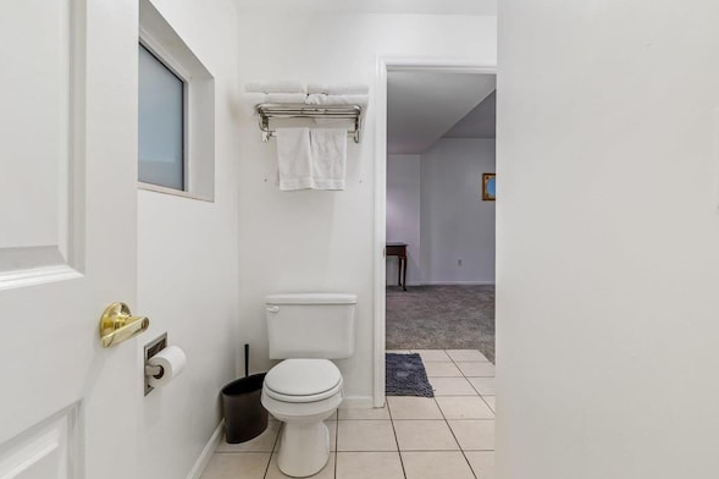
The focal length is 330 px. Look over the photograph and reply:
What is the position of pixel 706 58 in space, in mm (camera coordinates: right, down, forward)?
(462, -242, 457)

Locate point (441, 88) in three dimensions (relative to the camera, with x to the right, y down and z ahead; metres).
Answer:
(0.73, -1.36, 3.00)

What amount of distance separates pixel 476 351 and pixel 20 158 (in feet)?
10.3

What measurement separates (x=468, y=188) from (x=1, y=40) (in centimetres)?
592

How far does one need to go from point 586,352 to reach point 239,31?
7.31ft

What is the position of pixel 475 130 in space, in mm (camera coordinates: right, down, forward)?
(1767, -1680, 5127)

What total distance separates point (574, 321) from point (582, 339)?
1.5 inches

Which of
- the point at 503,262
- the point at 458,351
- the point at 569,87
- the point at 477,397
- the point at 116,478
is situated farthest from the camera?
the point at 458,351

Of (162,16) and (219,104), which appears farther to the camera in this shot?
(219,104)

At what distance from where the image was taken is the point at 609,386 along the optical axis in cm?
62

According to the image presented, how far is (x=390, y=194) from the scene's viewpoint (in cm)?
563

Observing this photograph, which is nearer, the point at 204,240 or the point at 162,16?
the point at 162,16

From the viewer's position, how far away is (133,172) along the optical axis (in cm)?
60

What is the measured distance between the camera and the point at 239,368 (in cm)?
195

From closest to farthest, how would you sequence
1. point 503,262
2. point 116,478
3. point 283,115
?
point 116,478, point 503,262, point 283,115

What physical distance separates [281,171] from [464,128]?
4.00m

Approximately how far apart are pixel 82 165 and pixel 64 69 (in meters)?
0.13

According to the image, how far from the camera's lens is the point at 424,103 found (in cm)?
341

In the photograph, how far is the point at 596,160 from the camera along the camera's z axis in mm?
646

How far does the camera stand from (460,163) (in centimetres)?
576

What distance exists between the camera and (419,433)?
178 centimetres

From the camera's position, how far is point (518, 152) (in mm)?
931

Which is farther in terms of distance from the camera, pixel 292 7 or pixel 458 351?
pixel 458 351
